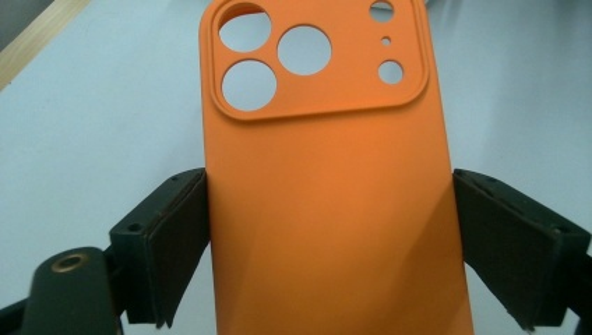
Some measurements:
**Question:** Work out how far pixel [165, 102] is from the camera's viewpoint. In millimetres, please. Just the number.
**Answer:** 269

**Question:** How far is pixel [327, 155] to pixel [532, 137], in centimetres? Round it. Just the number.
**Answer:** 20

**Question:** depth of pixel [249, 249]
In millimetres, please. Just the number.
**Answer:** 83

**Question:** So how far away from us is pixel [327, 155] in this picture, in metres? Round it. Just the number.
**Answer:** 0.08

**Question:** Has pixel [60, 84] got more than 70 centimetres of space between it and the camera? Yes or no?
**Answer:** no

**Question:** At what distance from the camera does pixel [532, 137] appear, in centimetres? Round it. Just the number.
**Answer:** 21

